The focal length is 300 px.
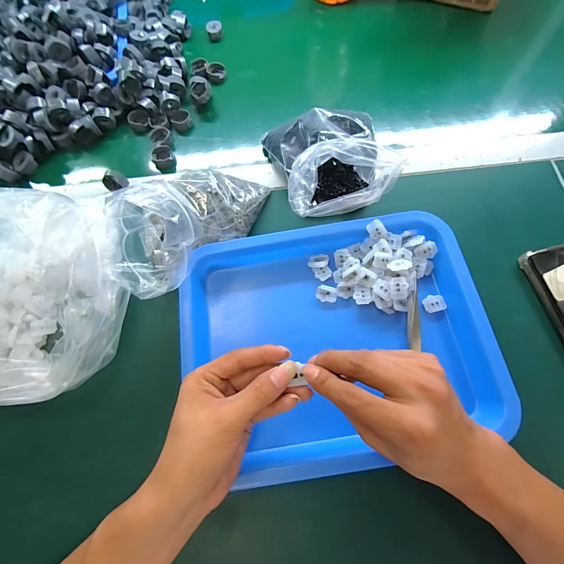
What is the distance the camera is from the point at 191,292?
306mm

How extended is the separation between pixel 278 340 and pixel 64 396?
0.221 metres

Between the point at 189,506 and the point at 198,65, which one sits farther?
the point at 198,65

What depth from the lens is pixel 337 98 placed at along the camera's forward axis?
2.150 feet

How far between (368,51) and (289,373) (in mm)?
652

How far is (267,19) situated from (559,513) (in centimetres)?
78.6

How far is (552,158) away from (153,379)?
533 millimetres

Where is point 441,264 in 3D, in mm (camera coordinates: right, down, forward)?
(164, -18, 306)

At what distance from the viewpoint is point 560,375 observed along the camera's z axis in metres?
0.278

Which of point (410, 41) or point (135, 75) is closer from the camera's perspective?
point (135, 75)

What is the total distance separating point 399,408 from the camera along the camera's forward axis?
0.576ft

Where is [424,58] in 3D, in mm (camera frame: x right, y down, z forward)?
(268, -422, 560)

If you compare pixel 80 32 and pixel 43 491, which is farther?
pixel 80 32

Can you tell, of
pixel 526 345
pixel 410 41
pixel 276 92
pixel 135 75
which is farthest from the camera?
pixel 276 92

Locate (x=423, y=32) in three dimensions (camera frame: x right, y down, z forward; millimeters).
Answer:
(252, -445, 530)

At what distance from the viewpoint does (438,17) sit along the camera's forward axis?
50.3 cm

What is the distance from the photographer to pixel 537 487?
199 millimetres

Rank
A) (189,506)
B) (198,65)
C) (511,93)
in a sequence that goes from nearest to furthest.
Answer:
(189,506) → (198,65) → (511,93)

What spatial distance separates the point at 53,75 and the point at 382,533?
64.8 centimetres

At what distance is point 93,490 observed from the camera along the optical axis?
274 millimetres

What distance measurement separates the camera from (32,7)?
42.9cm

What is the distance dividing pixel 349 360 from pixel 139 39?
54.8cm

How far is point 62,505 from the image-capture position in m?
0.268
